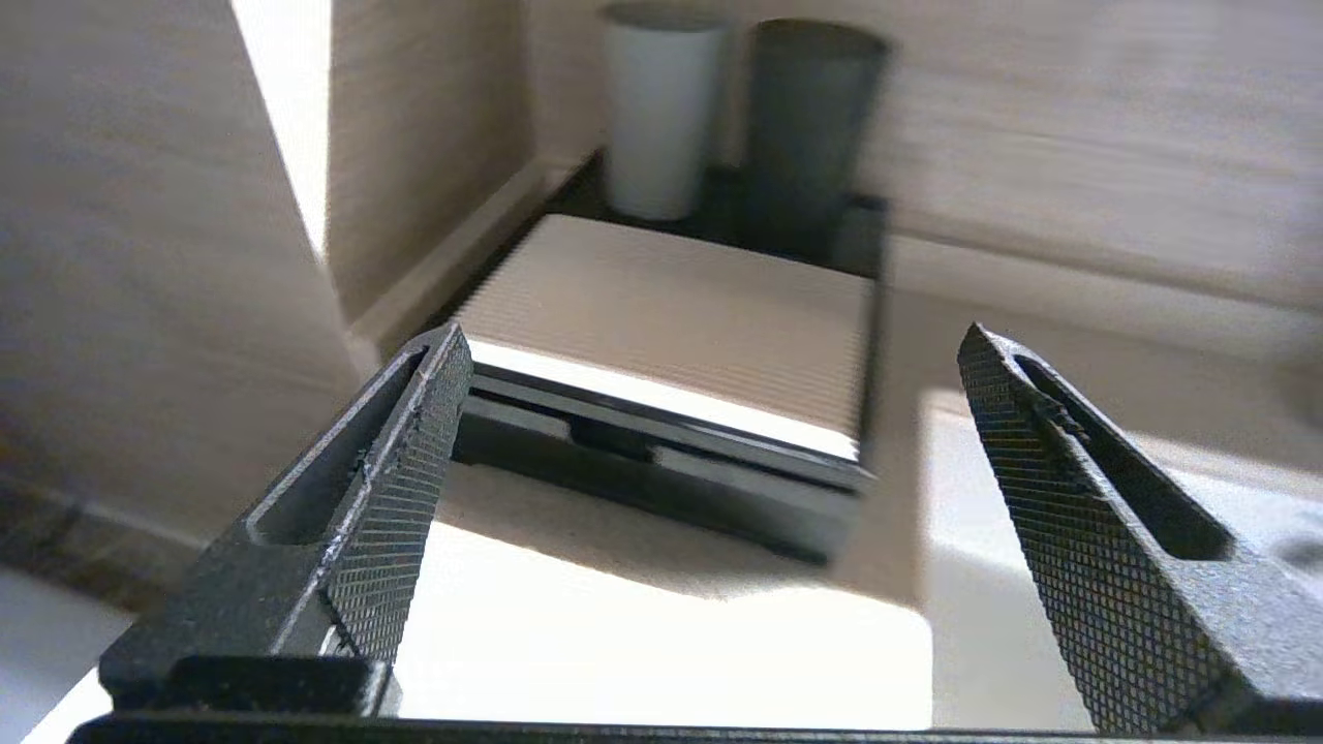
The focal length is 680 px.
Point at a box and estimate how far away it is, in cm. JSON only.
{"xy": [681, 309], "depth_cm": 35.0}
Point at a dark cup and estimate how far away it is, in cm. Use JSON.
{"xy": [805, 135], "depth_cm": 37.4}
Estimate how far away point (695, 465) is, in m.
0.301
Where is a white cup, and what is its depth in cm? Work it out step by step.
Position in the image: (662, 115)
Edges: (609, 111), (715, 111)
Span in the image = 715 - 609 = 106 px
Actual span: about 6.1 cm
Distance from the camera = focal length * actual span / span in the image = 680 * 6.1 / 106 = 39.1 cm
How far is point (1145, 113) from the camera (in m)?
0.409
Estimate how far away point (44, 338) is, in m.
0.451
